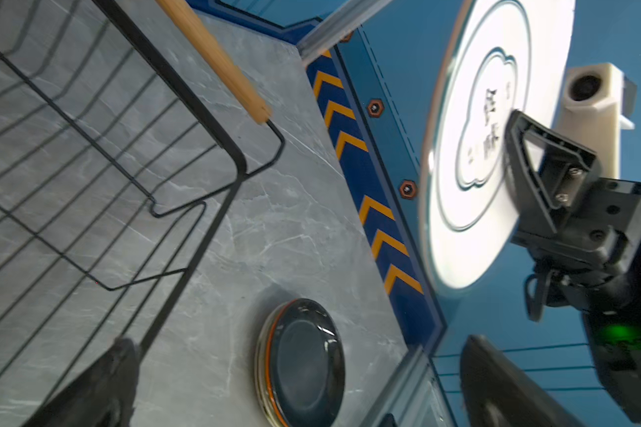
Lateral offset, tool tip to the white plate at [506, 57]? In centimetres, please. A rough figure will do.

right by 11

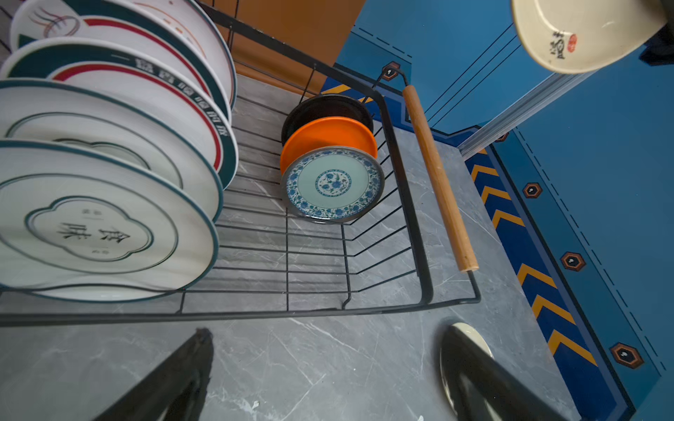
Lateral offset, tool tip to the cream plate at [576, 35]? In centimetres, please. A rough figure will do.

right by 19

